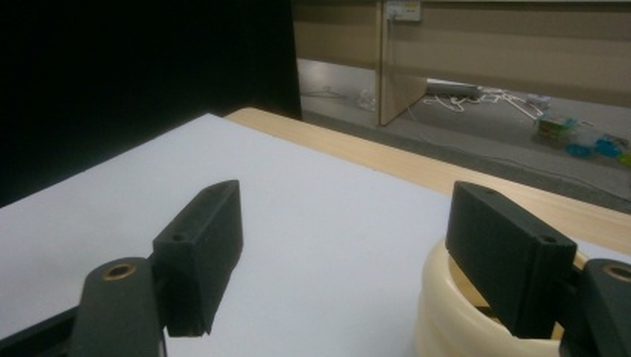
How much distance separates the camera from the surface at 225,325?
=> It's 28.4 cm away.
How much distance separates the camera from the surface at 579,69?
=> It's 127.3 cm away.
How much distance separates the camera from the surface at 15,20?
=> It's 78.9 cm away.
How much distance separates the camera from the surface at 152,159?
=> It's 52.8 cm away.
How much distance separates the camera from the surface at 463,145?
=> It's 169.8 cm away.
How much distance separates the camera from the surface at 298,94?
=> It's 151.5 cm away.
